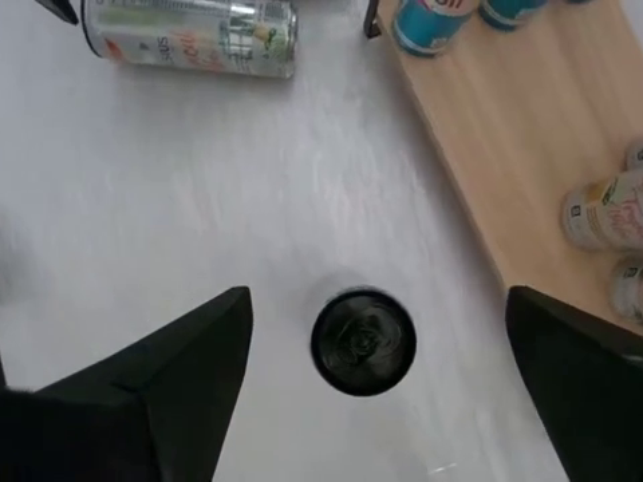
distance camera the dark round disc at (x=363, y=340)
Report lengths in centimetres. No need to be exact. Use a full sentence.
The dark round disc at (x=363, y=340) has a depth from the camera of 22 centimetres.
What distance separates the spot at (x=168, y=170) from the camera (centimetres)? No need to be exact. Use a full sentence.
From the viewpoint of this photo, the spot at (x=168, y=170) is 38 centimetres away.
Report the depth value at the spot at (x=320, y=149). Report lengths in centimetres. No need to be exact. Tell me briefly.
The spot at (x=320, y=149) sits 38 centimetres from the camera.
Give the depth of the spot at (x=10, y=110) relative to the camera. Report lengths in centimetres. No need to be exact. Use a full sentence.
The photo places the spot at (x=10, y=110) at a depth of 37 centimetres.
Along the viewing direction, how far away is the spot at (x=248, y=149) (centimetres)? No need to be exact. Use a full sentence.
Along the camera's viewing axis, the spot at (x=248, y=149) is 38 centimetres out.
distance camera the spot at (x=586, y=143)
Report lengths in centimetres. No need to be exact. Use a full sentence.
The range from the camera to the spot at (x=586, y=143) is 35 centimetres.
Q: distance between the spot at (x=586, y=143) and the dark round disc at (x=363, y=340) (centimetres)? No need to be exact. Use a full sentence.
Going straight from the spot at (x=586, y=143) to the dark round disc at (x=363, y=340) covers 27 centimetres.
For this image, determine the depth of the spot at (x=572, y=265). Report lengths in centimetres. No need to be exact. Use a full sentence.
As far as I can tell, the spot at (x=572, y=265) is 34 centimetres from the camera.
